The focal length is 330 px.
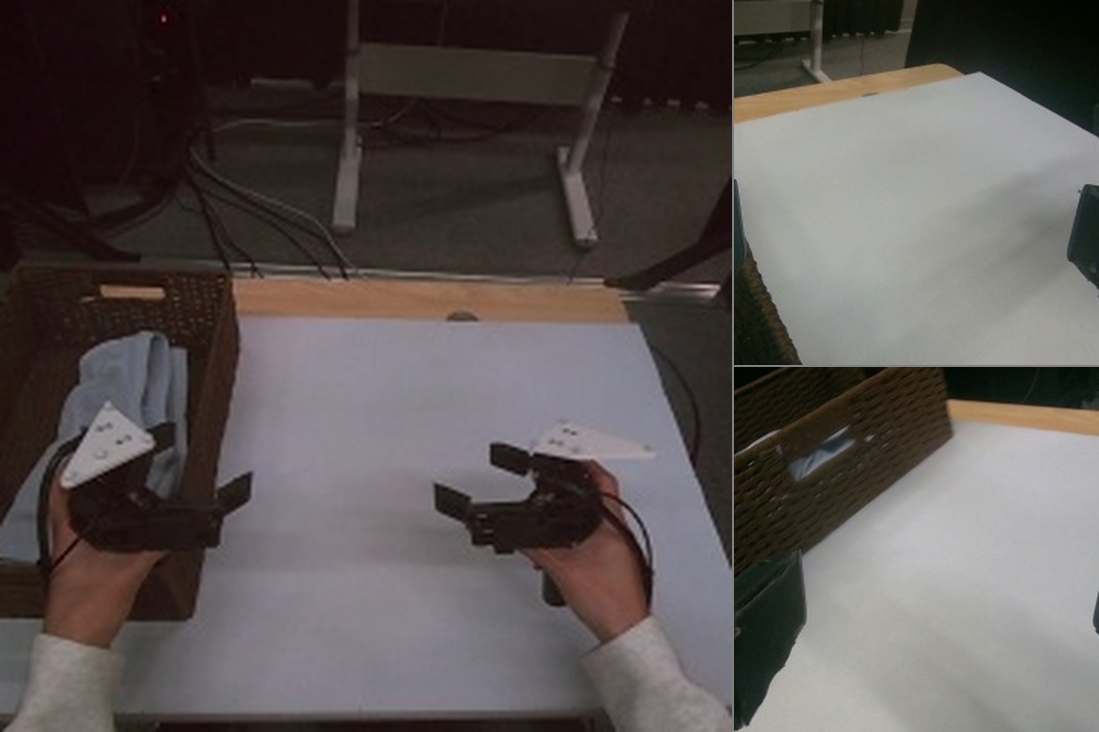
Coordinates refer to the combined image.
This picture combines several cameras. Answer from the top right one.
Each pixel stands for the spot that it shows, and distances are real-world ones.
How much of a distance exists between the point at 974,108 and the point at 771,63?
68.26 inches

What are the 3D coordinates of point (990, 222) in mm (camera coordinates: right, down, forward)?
(77, 43, 363)

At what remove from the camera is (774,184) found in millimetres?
330

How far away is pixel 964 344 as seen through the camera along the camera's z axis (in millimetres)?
257

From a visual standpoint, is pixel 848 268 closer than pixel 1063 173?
Yes

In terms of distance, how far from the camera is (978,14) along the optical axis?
1257 millimetres

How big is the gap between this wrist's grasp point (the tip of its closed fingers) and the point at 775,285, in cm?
18.9

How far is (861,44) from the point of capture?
237.3 centimetres

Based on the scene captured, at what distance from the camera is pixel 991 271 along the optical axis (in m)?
0.32

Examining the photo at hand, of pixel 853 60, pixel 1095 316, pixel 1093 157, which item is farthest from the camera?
pixel 853 60

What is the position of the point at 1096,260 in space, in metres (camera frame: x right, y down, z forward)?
(0.042, 0.019, 0.084)

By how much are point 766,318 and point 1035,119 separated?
1.789ft

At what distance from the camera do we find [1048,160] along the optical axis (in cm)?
48.5

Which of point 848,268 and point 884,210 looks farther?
point 884,210

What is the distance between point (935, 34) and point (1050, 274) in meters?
1.40

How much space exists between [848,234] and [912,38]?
144.0 cm

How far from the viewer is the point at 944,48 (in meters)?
1.50

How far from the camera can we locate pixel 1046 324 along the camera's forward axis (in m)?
0.29

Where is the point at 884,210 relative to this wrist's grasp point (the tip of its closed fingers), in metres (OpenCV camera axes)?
(-0.030, 0.021, 0.226)

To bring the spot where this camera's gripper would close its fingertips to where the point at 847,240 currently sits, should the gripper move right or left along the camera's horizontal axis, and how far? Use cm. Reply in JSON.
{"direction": "left", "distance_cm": 6.0}

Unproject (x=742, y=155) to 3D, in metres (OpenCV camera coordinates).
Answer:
(-0.196, -0.030, 0.351)

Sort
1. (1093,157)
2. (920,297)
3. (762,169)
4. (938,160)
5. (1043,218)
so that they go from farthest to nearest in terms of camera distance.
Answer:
1. (1093,157)
2. (938,160)
3. (1043,218)
4. (762,169)
5. (920,297)

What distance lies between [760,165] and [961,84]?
1.335ft

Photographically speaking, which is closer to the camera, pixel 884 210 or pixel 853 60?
pixel 884 210

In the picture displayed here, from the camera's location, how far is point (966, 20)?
1.33 meters

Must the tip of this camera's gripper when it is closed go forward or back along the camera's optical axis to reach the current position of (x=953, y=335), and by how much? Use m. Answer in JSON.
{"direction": "forward", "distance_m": 0.146}

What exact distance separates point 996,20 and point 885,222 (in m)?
1.06
